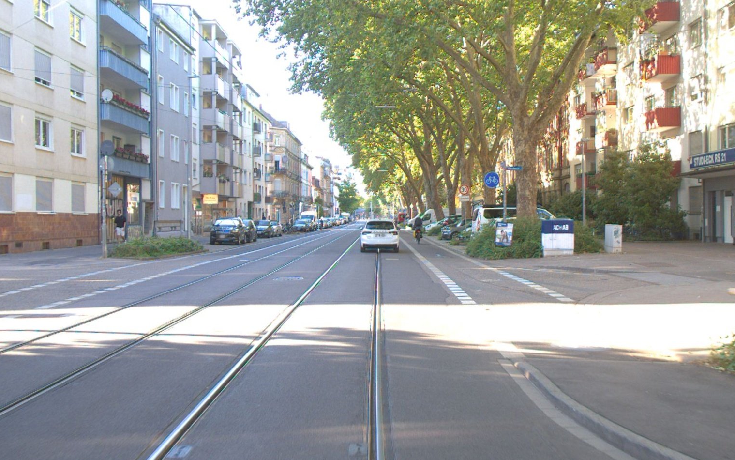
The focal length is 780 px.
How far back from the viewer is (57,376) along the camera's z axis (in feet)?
25.9

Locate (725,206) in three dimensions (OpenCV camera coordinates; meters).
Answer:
(17.54, -1.12, 37.87)

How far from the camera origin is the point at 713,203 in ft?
129

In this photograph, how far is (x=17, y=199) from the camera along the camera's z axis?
33053 millimetres

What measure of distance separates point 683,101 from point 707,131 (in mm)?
3602

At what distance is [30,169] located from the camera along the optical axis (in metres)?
34.2

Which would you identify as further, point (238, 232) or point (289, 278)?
point (238, 232)

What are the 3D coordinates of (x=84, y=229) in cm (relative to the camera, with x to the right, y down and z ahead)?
(-1451, -1, 4044)

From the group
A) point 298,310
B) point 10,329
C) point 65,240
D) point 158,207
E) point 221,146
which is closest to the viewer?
point 10,329

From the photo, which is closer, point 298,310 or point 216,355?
point 216,355

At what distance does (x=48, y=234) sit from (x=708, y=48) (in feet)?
110

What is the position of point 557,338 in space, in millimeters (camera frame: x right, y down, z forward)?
(2533, 1373, 10365)

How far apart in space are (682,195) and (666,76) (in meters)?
6.58

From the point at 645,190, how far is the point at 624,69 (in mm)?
14988

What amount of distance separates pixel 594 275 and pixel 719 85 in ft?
73.9

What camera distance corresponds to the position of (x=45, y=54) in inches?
1418

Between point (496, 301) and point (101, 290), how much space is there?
8857 millimetres

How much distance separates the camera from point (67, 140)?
38.4 meters

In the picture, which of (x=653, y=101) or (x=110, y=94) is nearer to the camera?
(x=110, y=94)

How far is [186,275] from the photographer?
71.1 ft

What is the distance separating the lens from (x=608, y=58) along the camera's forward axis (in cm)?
5474

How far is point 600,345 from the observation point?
978cm

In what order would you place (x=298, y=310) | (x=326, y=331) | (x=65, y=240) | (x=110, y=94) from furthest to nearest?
(x=110, y=94)
(x=65, y=240)
(x=298, y=310)
(x=326, y=331)
